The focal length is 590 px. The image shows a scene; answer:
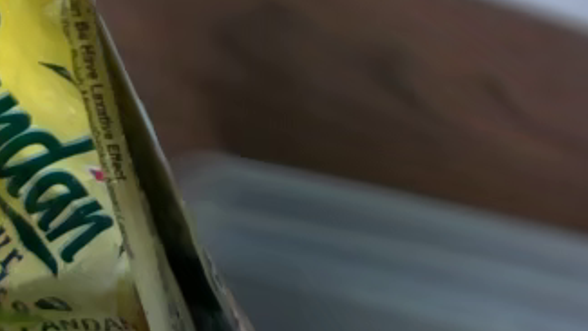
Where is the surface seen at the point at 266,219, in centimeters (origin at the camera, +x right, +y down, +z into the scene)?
(-1.5, 2.8, 30.0)

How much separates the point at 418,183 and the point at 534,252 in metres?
0.071

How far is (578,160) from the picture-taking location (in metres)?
0.398

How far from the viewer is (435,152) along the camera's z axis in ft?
1.191

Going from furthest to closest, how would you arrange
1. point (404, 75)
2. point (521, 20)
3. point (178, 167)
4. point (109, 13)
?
point (521, 20) > point (404, 75) > point (109, 13) > point (178, 167)

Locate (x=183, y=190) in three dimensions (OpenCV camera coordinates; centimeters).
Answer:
(-5.6, 1.3, 29.3)

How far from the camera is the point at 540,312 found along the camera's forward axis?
333mm

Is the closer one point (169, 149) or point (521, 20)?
point (169, 149)

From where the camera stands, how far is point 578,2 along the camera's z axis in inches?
16.73

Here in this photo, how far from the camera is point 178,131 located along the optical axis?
309mm

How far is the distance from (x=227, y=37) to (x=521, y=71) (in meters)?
0.193

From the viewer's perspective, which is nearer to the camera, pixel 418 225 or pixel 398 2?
pixel 418 225

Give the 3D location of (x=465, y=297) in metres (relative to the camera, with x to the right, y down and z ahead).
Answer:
(0.087, 0.069, 0.321)

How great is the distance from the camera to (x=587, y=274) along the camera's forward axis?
1.148ft

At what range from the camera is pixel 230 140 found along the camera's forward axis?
31.8cm

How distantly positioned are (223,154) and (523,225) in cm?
17.8

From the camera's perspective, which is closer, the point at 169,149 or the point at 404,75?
the point at 169,149

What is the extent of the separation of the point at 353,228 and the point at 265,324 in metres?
0.072

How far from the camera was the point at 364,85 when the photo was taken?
1.196 ft

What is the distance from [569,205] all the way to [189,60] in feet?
0.783

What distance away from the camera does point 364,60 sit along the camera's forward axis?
0.373 m

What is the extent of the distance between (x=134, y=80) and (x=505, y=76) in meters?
0.235

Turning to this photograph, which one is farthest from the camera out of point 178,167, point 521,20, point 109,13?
point 521,20
